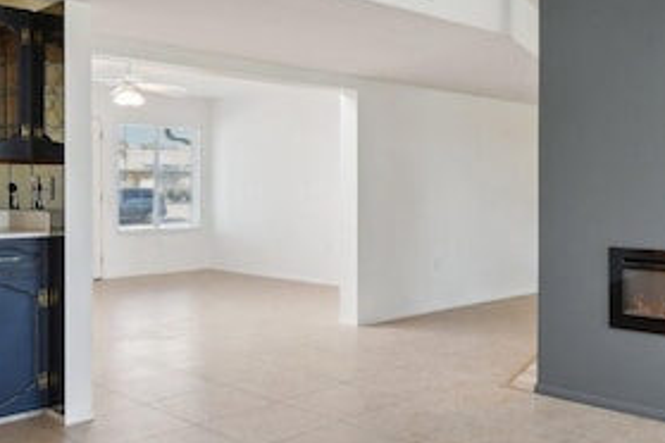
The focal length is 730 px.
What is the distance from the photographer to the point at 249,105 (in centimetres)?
1132

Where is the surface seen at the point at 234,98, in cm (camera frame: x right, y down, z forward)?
(-145, -192, 1151)

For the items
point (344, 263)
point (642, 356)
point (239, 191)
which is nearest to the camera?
point (642, 356)

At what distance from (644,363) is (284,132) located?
745 cm

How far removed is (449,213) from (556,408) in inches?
157

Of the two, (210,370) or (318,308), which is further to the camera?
(318,308)

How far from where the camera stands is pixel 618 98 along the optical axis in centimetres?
418

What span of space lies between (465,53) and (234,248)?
675cm

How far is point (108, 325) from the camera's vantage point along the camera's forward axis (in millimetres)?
7621

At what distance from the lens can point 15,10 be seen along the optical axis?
4676mm

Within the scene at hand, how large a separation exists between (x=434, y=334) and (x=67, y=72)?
12.8ft

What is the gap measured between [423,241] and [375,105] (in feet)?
5.25

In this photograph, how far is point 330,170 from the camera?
33.4 feet

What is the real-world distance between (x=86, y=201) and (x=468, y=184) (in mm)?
4866

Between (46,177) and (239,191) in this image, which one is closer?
(46,177)

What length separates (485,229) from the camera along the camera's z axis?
28.3 feet

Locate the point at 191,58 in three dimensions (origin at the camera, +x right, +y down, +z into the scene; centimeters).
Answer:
(-106, -127, 580)

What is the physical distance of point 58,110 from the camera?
14.9 ft

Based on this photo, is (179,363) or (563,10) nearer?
(563,10)

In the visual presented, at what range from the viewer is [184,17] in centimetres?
468

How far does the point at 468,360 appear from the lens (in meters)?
5.74

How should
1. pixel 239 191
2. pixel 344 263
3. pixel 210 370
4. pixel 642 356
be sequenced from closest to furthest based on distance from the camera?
pixel 642 356 < pixel 210 370 < pixel 344 263 < pixel 239 191

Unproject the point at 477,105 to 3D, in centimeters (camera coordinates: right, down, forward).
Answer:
(176, -139, 848)
